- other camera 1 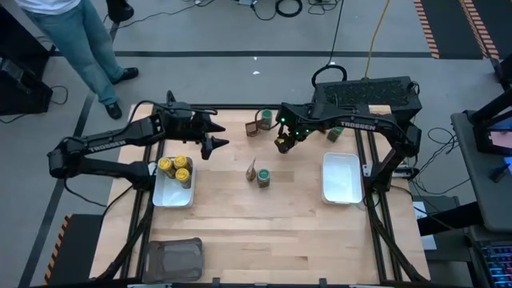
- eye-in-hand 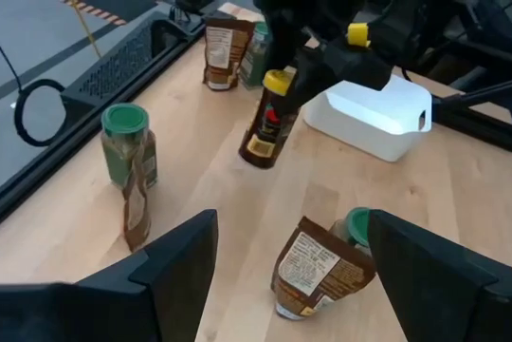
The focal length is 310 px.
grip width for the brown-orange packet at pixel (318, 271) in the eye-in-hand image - 70 millimeters.
